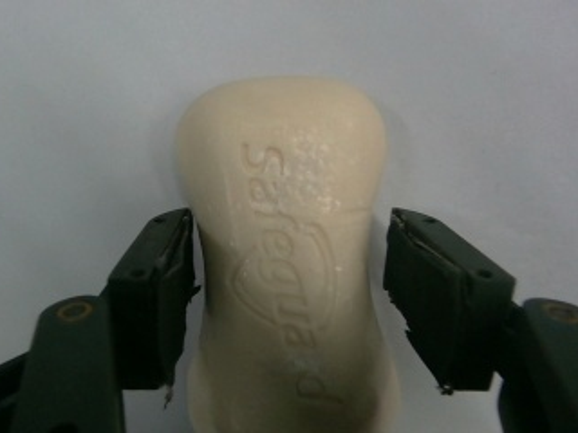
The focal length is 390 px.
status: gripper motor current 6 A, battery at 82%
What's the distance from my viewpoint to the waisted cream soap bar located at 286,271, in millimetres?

Estimated at 76 millimeters.

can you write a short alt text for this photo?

a cream safeguard soap bar lies on a plain pale surface between two dark gripper fingers.

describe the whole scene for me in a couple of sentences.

a cream bar with a narrow middle and the word safeguard pressed into it sits on a plain, pale surface. the black fingers of a gripper come in from the left and right, one on each side of the bar.

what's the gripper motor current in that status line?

the gripper motor current is 6 A.

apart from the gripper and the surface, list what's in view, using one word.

soap

